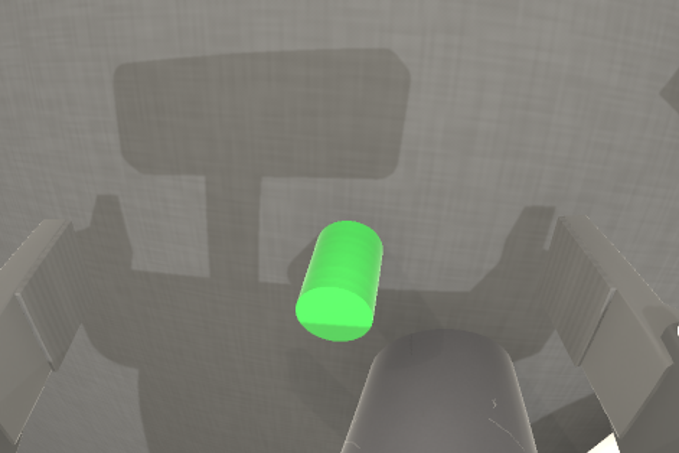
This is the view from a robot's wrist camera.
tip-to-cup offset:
Right: 29 mm, down: 38 mm, back: 25 mm.
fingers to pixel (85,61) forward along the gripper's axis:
36 mm.
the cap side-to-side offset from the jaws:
Right: 6 mm.
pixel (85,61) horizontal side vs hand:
Left.
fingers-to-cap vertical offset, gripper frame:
Down: 5 mm.
